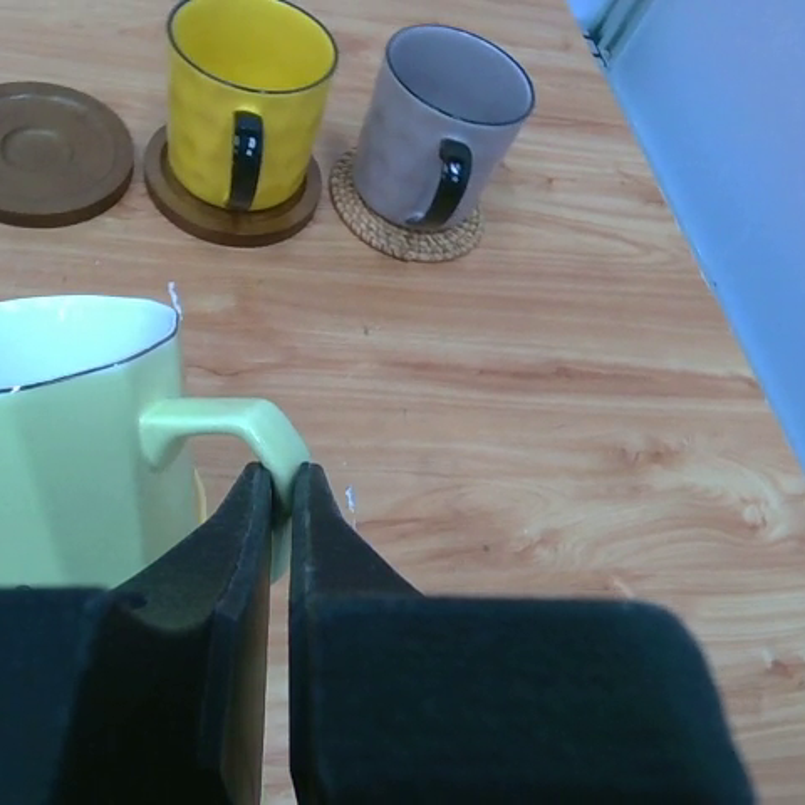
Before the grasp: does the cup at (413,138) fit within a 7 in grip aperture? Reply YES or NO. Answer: YES
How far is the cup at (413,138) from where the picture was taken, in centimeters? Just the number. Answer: 35.5
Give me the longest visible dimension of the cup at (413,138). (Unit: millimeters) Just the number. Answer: 119
